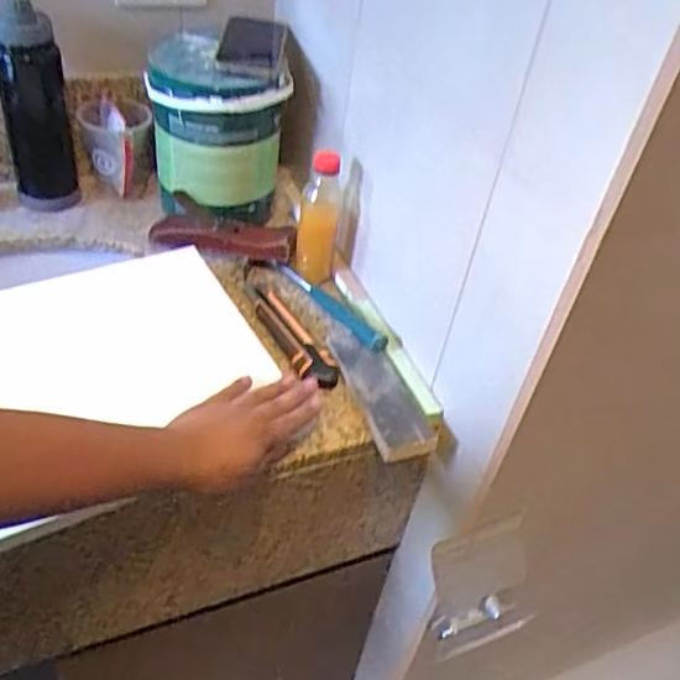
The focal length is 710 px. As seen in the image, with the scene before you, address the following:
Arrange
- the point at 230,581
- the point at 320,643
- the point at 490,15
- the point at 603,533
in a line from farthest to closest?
the point at 603,533 > the point at 320,643 > the point at 230,581 > the point at 490,15

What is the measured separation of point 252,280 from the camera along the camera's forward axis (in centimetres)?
94.4

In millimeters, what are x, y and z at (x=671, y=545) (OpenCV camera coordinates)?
(630, 391, 1346)

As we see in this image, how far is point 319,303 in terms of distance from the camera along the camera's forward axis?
914 millimetres

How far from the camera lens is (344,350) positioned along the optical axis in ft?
2.764

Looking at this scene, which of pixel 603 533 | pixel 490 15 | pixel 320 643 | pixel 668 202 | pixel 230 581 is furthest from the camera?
pixel 603 533

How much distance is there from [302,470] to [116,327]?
1.371 feet

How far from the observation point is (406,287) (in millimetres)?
1157

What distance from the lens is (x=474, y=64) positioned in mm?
768

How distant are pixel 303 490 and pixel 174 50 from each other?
60.8 cm

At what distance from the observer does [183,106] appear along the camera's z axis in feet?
2.869

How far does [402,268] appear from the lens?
114.9 centimetres

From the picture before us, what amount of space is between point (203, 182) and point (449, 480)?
0.517 meters

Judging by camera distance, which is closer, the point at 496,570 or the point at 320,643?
the point at 496,570

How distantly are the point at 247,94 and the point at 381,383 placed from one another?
0.406 metres

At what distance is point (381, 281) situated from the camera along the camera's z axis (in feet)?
3.964

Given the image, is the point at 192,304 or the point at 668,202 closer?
the point at 668,202

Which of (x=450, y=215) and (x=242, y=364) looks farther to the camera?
(x=450, y=215)

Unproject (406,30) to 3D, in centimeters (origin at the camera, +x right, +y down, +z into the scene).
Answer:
(8.0, -37.6, 86.2)

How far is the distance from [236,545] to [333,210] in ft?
1.389

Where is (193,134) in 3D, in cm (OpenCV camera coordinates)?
(-18.8, -26.4, 90.8)

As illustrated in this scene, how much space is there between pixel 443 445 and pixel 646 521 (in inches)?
29.63

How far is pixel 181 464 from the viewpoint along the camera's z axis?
0.618 meters
